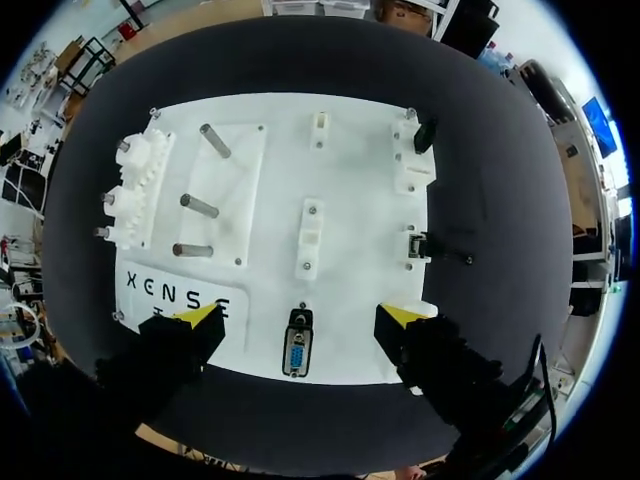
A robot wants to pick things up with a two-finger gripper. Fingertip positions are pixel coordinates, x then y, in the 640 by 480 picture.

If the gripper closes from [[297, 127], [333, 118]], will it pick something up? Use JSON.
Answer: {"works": true}

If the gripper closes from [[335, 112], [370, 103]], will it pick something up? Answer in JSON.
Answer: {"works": false, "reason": "misses"}

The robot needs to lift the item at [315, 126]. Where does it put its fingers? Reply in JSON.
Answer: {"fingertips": [[296, 131], [340, 131]]}

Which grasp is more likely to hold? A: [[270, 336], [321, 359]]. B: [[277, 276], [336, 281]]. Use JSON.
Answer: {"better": "A", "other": "misses"}

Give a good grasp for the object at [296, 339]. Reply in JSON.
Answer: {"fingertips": [[271, 331], [327, 338]]}

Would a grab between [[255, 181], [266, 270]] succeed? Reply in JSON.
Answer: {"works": false, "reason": "slips"}

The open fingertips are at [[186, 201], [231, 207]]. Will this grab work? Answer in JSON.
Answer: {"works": true}

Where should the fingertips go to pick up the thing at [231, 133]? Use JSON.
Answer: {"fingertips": [[163, 224], [252, 232]]}

